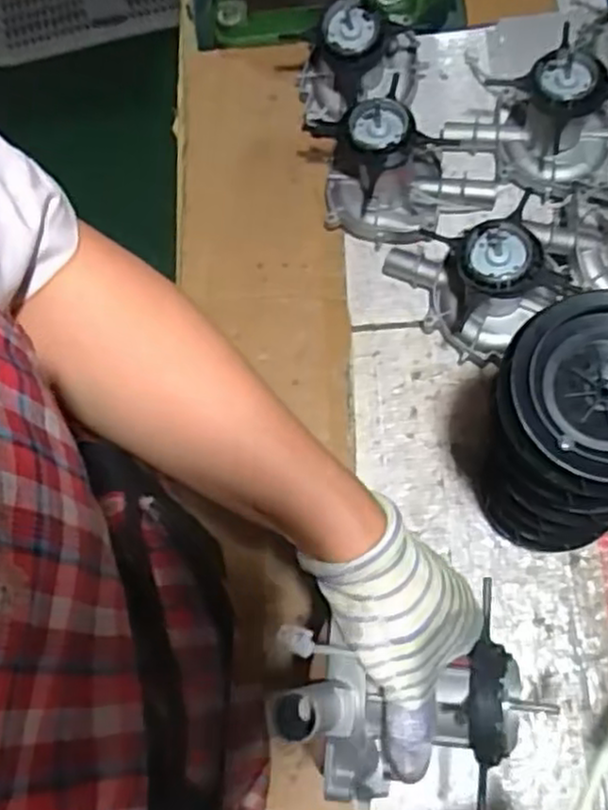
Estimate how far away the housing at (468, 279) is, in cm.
60.4
